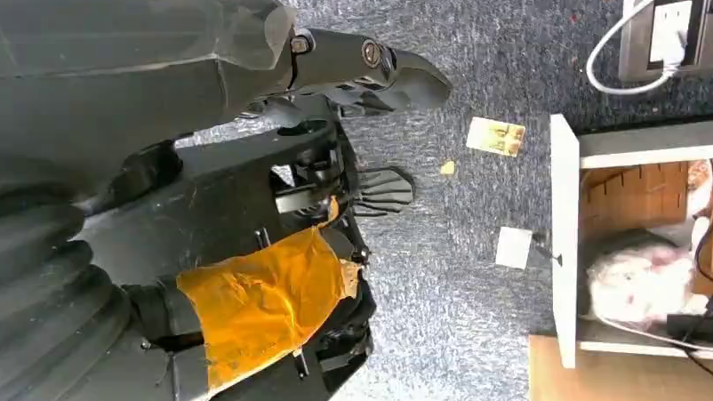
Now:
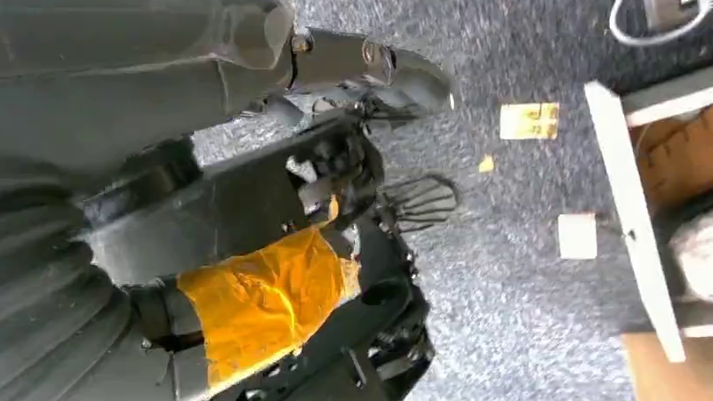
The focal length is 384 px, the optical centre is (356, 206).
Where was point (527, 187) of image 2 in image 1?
[480, 196]
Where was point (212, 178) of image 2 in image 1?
[194, 179]
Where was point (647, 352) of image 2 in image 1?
[546, 353]
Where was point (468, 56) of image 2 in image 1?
[454, 61]
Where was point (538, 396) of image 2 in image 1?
[448, 376]
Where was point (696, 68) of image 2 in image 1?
[647, 123]
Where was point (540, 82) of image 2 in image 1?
[513, 102]
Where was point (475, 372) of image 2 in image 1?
[398, 348]
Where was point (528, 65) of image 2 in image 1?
[506, 84]
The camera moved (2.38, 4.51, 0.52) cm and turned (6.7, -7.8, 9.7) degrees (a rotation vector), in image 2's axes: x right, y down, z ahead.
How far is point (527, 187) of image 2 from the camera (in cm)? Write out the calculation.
Match in image 1: (480, 196)
Lens distortion: small
Without the rotation = (480, 196) rotated by (-6.7, 7.8, -9.7) degrees = (541, 215)
Shift in y = 215 - 187 = 28 px
Pixels from centre = 215 - 206 = 9 px
Depth = (focal length × move down - pixels from centre × move ahead) / shift = (384 × 4.51 - 9 × 0.52) / 28 = (1731.84 - 4.68) / 28 = 1727.16 / 28 = 61.7 cm
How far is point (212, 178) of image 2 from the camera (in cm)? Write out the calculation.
Match in image 1: (194, 179)
Lens distortion: small
Without the rotation = (194, 179) rotated by (-6.7, 7.8, -9.7) degrees = (254, 246)
Shift in y = 246 - 178 = 68 px
Pixels from centre = 246 - 206 = 40 px
Depth = (focal length × move down - pixels from centre × move ahead) / shift = (384 × 4.51 - 40 × 0.52) / 68 = (1731.84 - 20.8) / 68 = 1711.04 / 68 = 25.2 cm
